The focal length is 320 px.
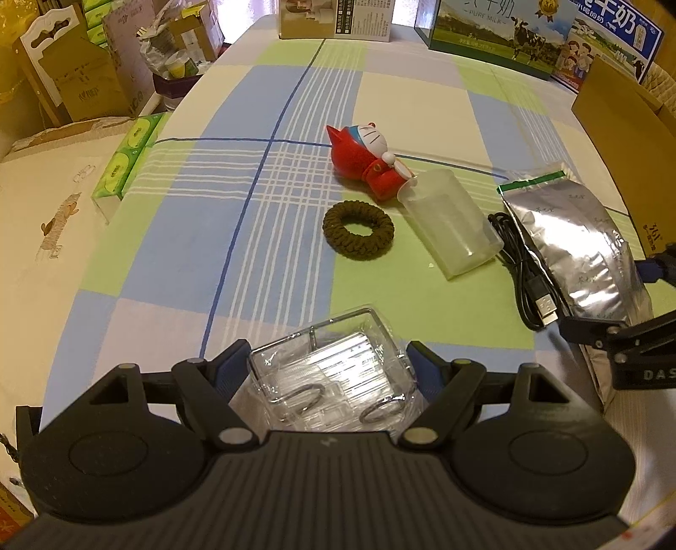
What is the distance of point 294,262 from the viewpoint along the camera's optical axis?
0.698ft

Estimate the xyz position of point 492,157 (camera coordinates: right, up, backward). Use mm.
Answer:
(173, 119, -287)

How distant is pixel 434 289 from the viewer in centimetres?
20.7

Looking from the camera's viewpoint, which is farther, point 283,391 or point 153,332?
point 153,332

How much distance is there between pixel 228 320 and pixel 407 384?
11.4 centimetres

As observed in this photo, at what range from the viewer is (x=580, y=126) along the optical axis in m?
0.363

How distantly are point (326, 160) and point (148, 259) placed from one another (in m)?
0.169

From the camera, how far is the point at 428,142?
0.944 ft

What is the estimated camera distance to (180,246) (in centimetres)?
21.5

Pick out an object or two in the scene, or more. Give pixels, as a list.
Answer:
- clear box [330, 372]

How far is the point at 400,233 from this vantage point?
0.229 meters

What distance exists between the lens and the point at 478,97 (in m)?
0.353

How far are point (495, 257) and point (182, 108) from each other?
0.360 metres

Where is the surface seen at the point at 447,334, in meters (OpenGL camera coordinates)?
(0.076, -0.041, -0.191)

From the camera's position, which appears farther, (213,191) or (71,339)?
(213,191)

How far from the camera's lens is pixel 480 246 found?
21.1 centimetres

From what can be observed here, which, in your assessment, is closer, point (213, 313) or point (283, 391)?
point (283, 391)

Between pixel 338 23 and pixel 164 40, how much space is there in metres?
0.700
